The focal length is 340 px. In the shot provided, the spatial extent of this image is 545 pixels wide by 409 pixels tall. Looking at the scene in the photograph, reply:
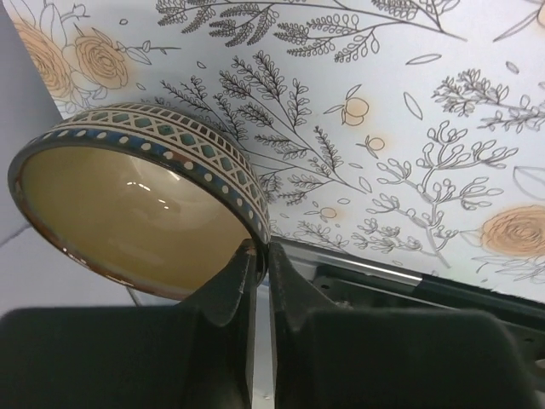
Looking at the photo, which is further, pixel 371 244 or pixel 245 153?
pixel 371 244

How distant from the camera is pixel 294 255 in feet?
0.772

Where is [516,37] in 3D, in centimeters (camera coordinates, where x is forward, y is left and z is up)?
(10.5, -7.9, 5.4)

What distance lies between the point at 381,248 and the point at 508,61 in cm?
11.8

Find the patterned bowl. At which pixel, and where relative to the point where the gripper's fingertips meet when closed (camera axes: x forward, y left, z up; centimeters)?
[128,214], offset (2.6, 7.1, 1.4)

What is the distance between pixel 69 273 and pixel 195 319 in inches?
11.46

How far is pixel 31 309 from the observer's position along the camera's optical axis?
34 mm

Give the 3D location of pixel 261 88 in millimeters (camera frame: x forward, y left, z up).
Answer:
(144, 2, 51)

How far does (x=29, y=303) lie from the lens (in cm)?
24.3

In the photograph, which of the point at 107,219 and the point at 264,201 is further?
the point at 107,219

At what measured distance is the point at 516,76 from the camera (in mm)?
112

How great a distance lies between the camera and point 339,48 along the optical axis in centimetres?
12.2

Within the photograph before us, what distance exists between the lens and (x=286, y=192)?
0.621ft

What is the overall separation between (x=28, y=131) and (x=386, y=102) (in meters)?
0.208

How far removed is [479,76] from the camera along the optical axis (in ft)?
0.379

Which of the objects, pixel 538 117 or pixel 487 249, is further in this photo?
pixel 487 249

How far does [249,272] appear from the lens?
0.109m

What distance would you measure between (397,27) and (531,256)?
0.140 m
